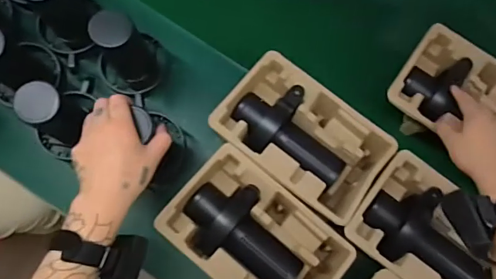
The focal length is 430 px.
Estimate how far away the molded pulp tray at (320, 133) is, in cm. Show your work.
Edges: (235, 86), (370, 186)
True size ≈ 24.5 cm
Size in the image = √((370 - 235)² + (186 - 86)²) = 168 px
Depth = focal length · true size / size in the image = 430 · 24.5 / 168 = 62.7 cm
